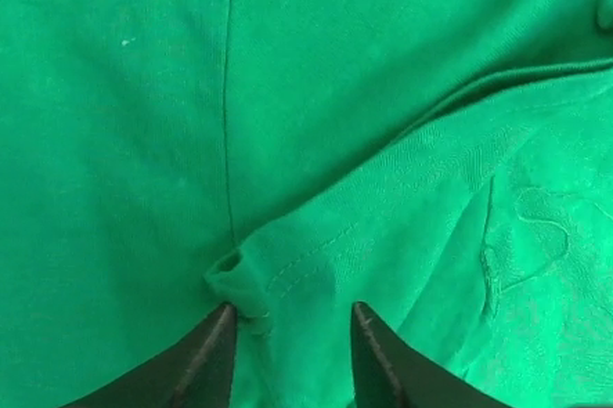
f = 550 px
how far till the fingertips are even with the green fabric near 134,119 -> It's 1.2 in.
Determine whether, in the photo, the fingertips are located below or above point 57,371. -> The fingertips appear above point 57,371 in the photo.
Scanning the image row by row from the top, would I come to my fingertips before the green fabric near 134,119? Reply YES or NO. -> NO.
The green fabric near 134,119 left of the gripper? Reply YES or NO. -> YES
